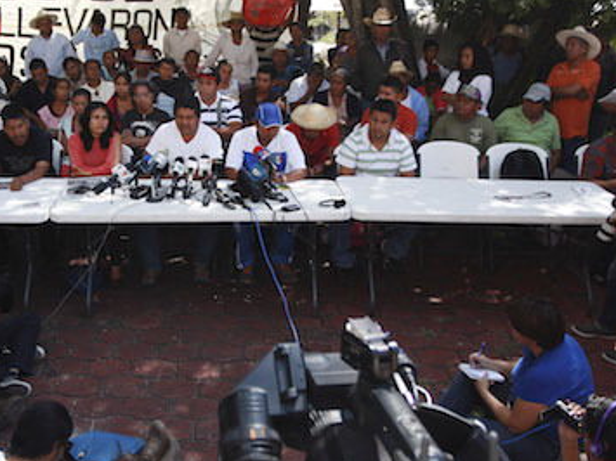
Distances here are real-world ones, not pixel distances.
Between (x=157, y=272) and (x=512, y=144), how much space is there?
3.23 m

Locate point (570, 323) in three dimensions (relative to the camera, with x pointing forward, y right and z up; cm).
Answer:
(571, 179, -65)

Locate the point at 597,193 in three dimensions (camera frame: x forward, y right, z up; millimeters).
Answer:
(6230, 2125, 262)

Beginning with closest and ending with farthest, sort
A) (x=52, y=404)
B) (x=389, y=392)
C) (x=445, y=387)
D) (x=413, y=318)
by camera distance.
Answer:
(x=389, y=392)
(x=52, y=404)
(x=445, y=387)
(x=413, y=318)

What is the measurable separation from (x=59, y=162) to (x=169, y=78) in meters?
2.24

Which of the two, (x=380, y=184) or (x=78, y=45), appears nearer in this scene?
(x=380, y=184)

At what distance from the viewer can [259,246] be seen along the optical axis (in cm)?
630

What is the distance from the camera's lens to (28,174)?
6075 millimetres

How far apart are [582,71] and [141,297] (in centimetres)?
454

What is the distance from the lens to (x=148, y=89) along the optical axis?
7.21 m

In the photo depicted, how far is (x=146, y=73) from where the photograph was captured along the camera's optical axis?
908cm

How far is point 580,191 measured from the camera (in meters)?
6.26

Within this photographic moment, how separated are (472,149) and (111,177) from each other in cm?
299

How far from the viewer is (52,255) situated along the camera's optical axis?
256 inches

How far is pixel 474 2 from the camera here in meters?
8.96

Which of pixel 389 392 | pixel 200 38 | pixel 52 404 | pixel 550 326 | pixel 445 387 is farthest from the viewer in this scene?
pixel 200 38

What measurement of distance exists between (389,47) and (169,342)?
4639 millimetres

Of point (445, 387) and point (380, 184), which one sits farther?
point (380, 184)

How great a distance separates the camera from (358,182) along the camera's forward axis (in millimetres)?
6279

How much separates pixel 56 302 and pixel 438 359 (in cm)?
274

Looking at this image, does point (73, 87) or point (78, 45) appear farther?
point (78, 45)

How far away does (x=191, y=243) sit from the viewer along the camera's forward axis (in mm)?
7031

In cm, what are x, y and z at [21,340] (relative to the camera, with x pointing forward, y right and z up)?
(451, -169, -65)
